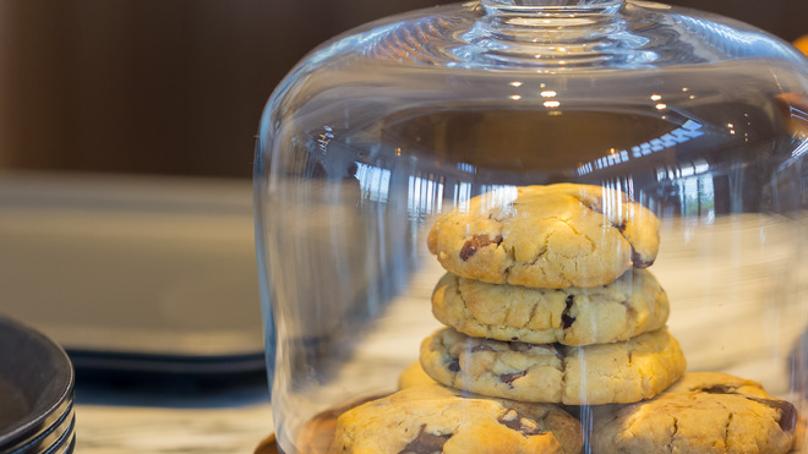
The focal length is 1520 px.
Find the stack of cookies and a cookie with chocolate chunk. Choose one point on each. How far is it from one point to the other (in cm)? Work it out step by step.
Stack of cookies: at (552, 353), depth: about 53.9 cm
Cookie with chocolate chunk: at (556, 367), depth: about 53.7 cm
Difference in the image plane: about 0.5 cm
Depth difference = 53.9 - 53.7 = 0.2 cm
Straight-line distance = sqrt(difference in the image plane^2 + depth difference^2) = sqrt(0.5^2 + 0.2^2) = 0.5 cm
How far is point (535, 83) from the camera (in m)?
0.538
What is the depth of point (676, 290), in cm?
57.2
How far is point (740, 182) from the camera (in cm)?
55.7
